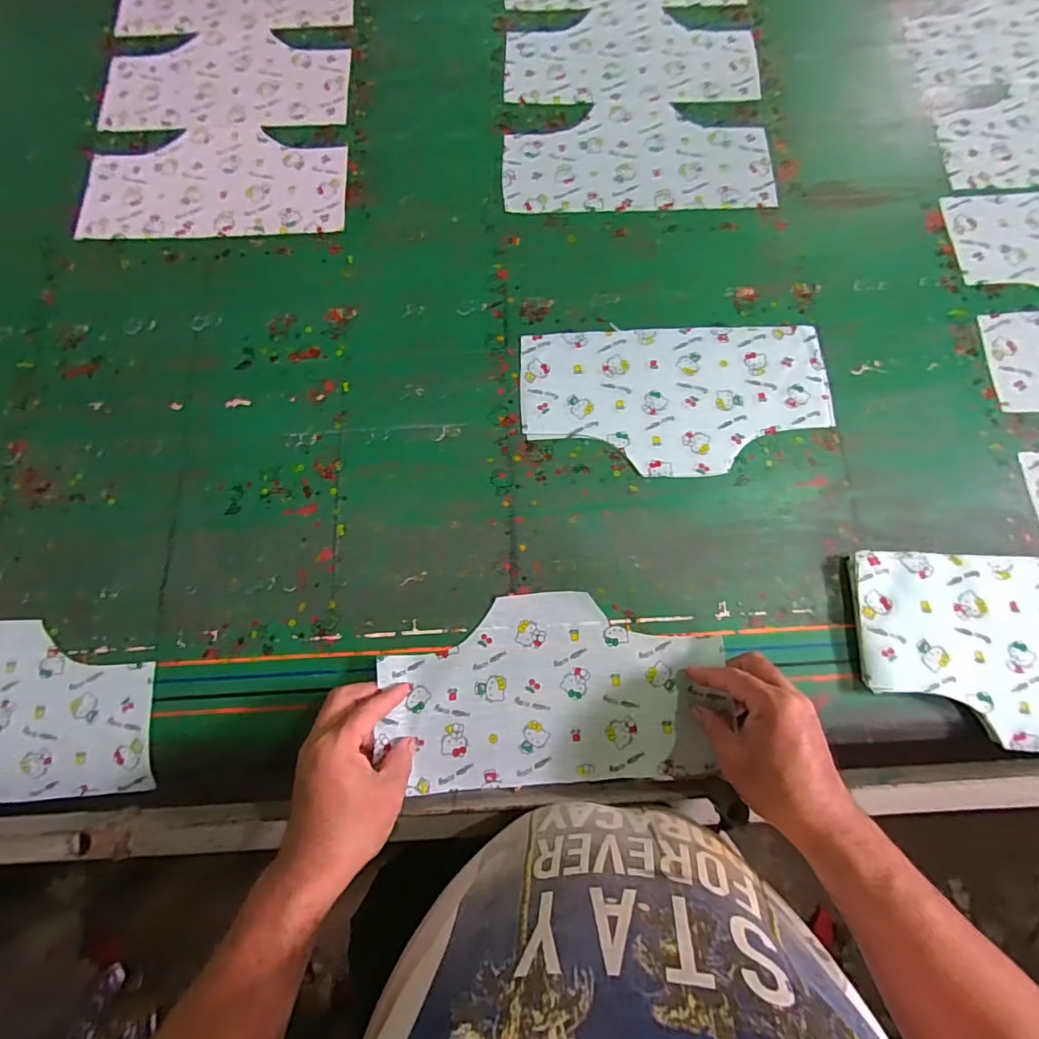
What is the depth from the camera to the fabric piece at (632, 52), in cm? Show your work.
Edges: (505, 52), (755, 52)
Actual size across the line of sight ~ 32.7 cm
Size in the image = 755 - 505 = 250 px
Focal length ~ 510 px
Distance = focal length * actual size / size in the image = 510 * 32.7 / 250 = 66.7 cm
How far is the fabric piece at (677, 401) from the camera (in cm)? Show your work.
Edges: (519, 405), (831, 399)
Actual size across the line of sight ~ 33.4 cm
Size in the image = sqrt((831 - 519)**2 + (405 - 399)**2) = 312 px
Distance = focal length * actual size / size in the image = 510 * 33.4 / 312 = 54.6 cm
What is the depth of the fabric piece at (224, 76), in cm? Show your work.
Edges: (106, 85), (349, 77)
Actual size across the line of sight ~ 31.9 cm
Size in the image = sqrt((349 - 106)**2 + (85 - 77)**2) = 243 px
Distance = focal length * actual size / size in the image = 510 * 31.9 / 243 = 67.0 cm
